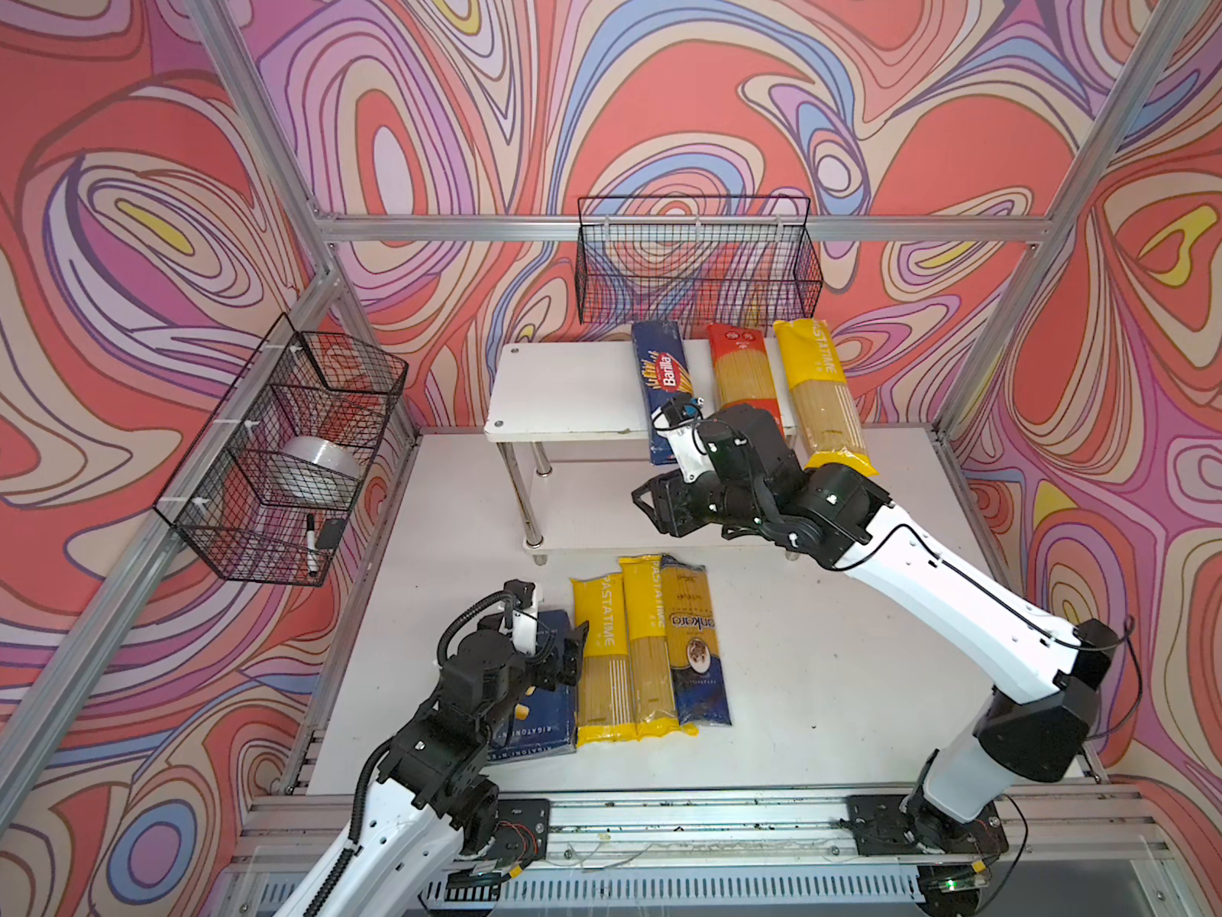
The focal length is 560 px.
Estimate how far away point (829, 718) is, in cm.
85.0
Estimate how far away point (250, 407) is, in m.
0.728
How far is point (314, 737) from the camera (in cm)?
84.3
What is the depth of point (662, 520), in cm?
62.4
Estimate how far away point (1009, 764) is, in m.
0.479
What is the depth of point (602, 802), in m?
0.782
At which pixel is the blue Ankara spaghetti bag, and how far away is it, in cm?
(699, 696), 83.9 cm
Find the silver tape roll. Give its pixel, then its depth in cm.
(336, 457), 75.0 cm
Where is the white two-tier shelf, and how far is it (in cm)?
(544, 395), 78.8 cm
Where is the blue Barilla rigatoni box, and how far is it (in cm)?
(543, 720), 77.7 cm
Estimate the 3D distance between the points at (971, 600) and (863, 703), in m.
0.489
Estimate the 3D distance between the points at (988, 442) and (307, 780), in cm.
131.9
